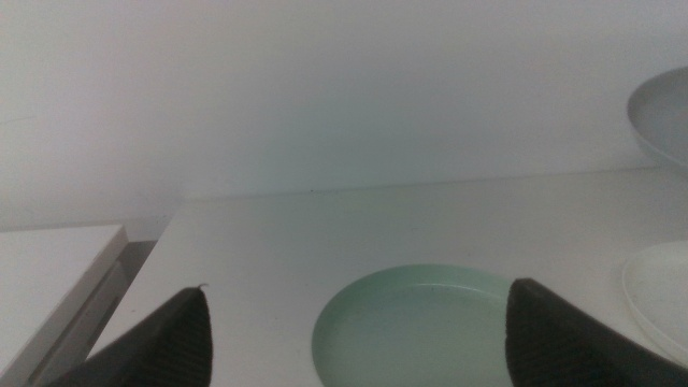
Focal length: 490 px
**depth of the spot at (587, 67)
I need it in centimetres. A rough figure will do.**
60 cm

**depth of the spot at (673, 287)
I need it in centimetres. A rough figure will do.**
42 cm

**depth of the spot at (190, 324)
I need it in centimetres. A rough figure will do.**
10 cm

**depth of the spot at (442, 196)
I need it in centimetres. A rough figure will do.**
63 cm

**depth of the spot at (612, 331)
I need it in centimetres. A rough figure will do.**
9 cm

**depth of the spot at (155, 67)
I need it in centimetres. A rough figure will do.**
58 cm

